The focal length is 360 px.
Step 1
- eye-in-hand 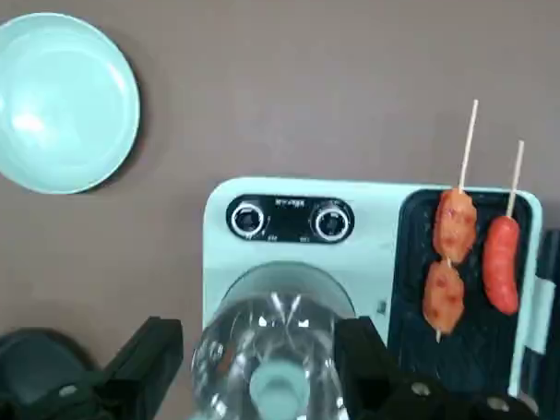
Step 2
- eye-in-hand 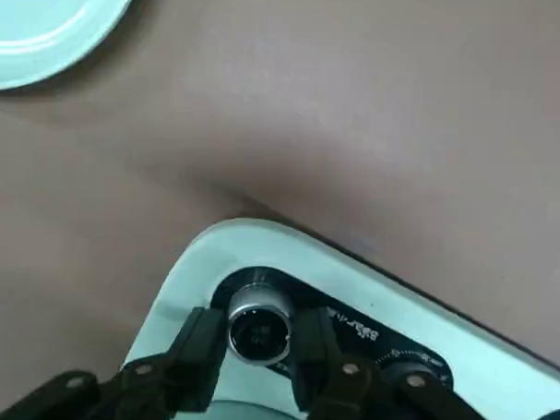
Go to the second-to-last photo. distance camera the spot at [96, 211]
Roughly 0.44 metres from the viewpoint.
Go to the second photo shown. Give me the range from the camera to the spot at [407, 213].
I'd estimate 0.22 metres.
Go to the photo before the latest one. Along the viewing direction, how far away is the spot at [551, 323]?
0.35 metres from the camera.
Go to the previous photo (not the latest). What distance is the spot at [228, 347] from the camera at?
Its depth is about 0.29 metres.
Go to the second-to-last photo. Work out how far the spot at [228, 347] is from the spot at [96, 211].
Just about 0.26 metres.
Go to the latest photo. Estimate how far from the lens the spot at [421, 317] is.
Estimated at 0.17 metres.
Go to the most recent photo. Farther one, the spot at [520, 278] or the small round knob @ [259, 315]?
The spot at [520, 278] is further.
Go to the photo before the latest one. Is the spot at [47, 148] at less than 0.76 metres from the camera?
Yes
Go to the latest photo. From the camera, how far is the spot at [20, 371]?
Looks like 0.25 metres.
